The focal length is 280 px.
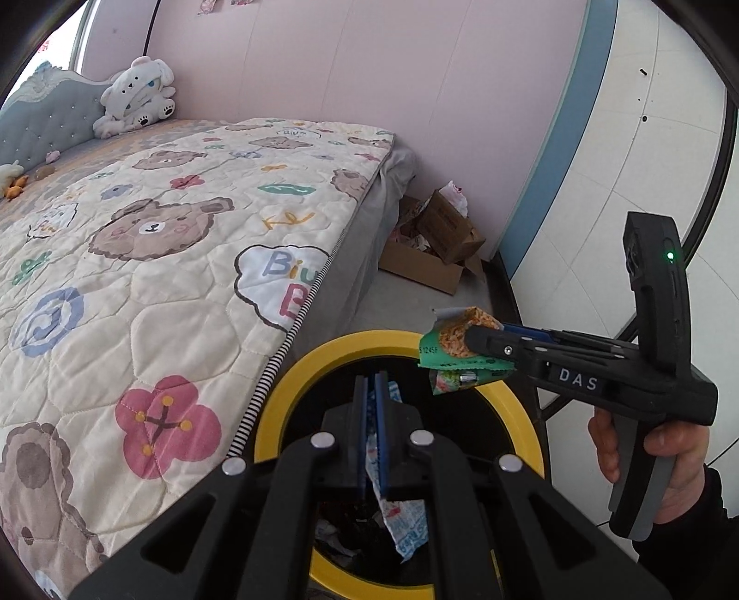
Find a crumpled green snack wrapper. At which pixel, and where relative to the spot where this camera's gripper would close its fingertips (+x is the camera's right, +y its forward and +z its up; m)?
(455, 344), offset (0.056, 0.050, 0.015)

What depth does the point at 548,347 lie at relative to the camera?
0.440 feet

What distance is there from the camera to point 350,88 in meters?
1.183

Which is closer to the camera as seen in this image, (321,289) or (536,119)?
(321,289)

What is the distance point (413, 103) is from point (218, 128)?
996 millimetres

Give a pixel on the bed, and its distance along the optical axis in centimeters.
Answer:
(153, 259), 26.1 centimeters

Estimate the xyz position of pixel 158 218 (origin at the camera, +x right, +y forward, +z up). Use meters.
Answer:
(-0.324, 0.327, 0.147)

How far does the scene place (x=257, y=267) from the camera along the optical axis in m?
0.295

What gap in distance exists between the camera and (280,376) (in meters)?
0.231

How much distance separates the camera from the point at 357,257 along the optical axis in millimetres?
477

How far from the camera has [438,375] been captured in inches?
6.98

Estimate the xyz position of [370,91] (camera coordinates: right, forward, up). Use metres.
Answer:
(0.001, 1.175, 1.193)

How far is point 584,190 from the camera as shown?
733 mm

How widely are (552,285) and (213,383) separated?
107.1cm

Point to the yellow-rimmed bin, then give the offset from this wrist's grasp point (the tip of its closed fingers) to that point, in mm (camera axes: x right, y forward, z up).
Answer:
(296, 383), offset (-63, 103, -25)

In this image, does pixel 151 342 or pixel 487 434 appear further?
pixel 487 434

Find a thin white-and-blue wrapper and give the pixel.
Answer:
(407,522)

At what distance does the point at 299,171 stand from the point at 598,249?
2.850 ft

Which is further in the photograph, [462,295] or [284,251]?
[462,295]

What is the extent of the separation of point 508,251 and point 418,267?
52.8 cm

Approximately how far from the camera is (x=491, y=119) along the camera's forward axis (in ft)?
3.669
